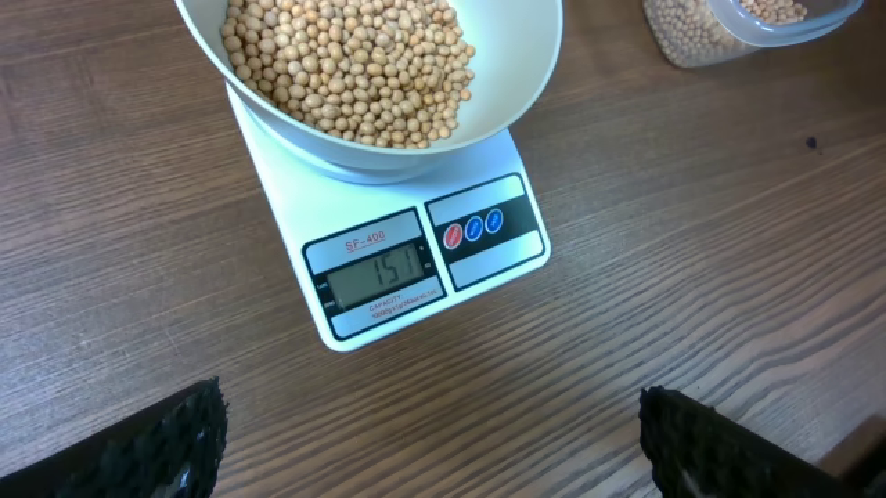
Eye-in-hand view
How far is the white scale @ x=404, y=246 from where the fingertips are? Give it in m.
0.166
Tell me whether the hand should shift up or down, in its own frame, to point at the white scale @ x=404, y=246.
down
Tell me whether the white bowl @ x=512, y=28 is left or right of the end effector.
right
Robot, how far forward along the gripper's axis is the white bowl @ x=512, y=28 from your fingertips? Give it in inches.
7.7
